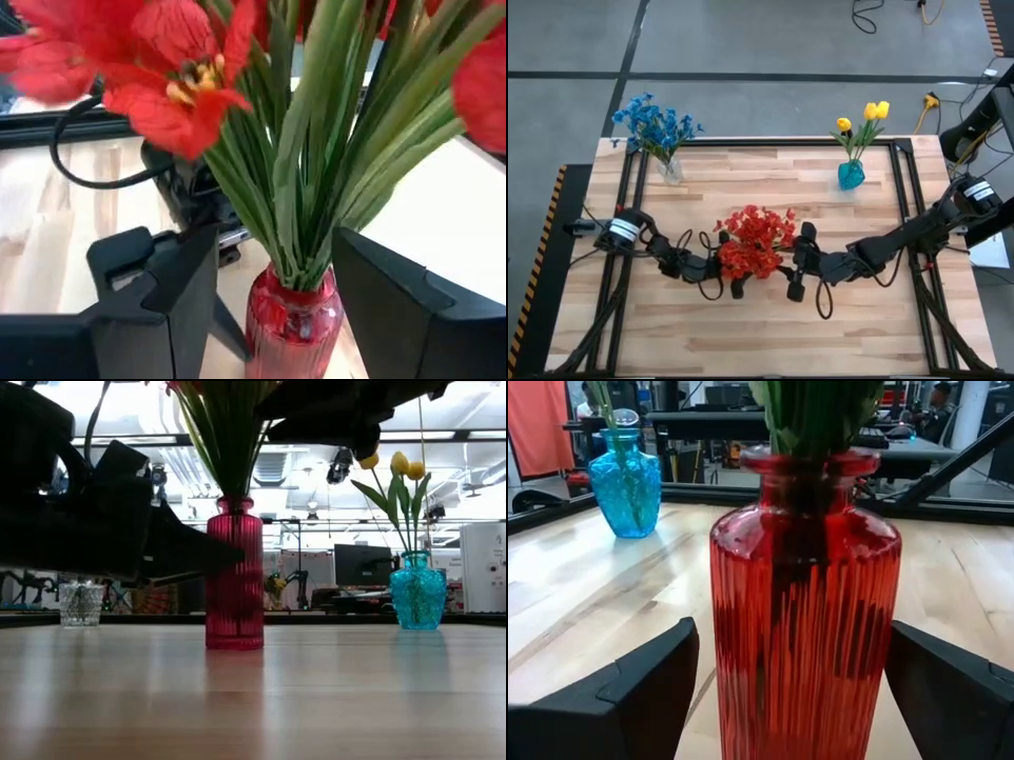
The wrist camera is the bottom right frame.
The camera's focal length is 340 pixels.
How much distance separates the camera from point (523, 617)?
25.9 centimetres
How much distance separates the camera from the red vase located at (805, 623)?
7.6 centimetres
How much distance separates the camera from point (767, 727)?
8.7 centimetres
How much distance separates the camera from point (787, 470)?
7.6 centimetres
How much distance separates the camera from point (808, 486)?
7.7 centimetres
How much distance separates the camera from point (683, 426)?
91.1 centimetres
